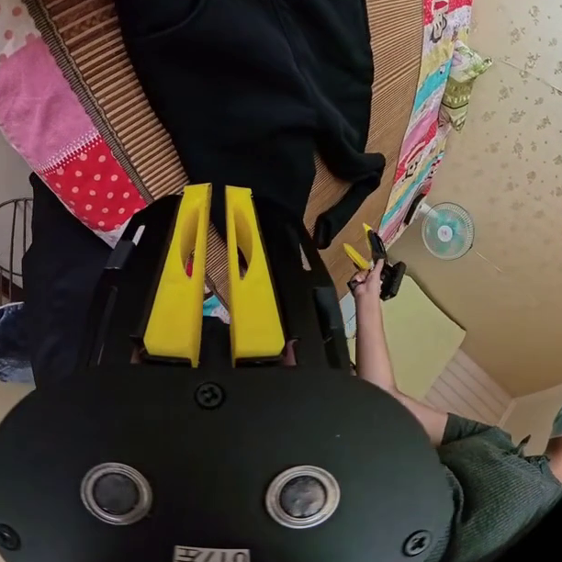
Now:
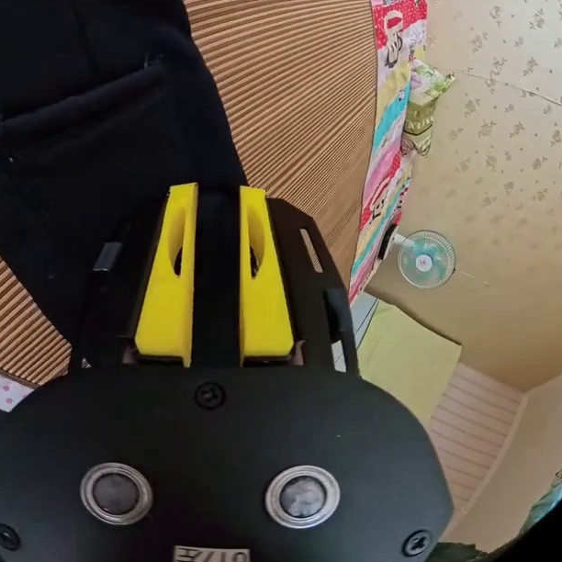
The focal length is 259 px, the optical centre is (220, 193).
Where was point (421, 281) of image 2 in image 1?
[440, 251]
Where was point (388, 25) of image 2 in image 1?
[435, 7]
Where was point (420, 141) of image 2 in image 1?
[455, 115]
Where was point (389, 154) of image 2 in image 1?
[427, 121]
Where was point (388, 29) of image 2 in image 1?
[435, 10]
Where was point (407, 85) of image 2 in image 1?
[448, 62]
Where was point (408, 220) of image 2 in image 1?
[436, 191]
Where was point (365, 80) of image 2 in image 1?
[411, 48]
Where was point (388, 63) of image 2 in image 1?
[433, 39]
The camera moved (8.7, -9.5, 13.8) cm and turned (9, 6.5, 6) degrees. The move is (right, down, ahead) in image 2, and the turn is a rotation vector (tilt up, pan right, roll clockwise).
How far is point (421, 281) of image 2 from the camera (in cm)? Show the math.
Same point in image 1: (440, 251)
Lens distortion: too large to triangulate
Depth: about 117.1 cm
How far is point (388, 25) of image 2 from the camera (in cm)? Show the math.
Same point in image 1: (435, 7)
Lens distortion: too large to triangulate
Depth: about 48.6 cm
